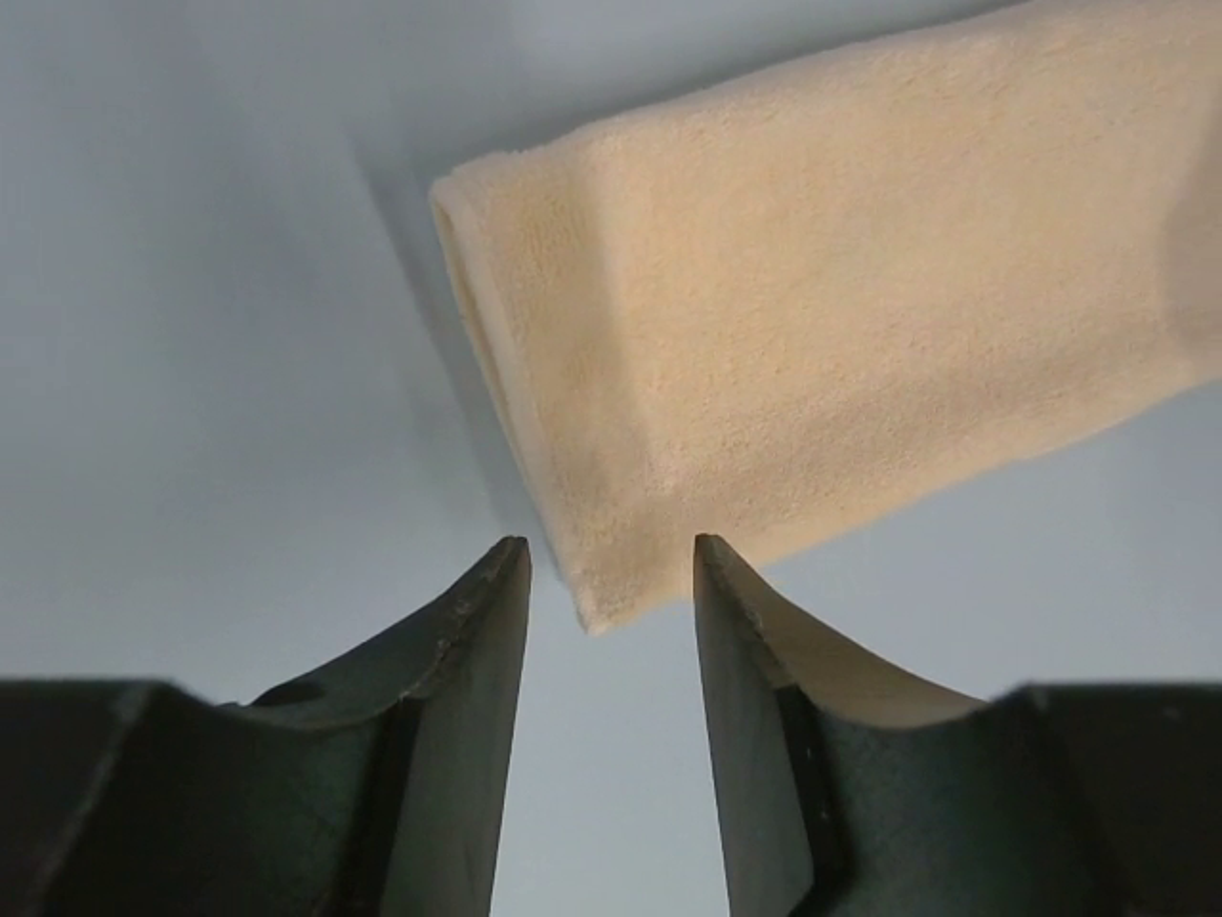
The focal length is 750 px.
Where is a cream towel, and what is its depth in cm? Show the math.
Location: (783, 300)
Edge pixels: (806, 59), (958, 477)
Apparent span = √((958 - 806)² + (477 - 59)²) = 445 px
Real span ≈ 11.1 cm
Depth = focal length × real span / apparent span = 750 × 11.1 / 445 = 18.7 cm
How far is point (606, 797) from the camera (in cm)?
22.5
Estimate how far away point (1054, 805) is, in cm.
3.3
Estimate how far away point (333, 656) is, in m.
0.187
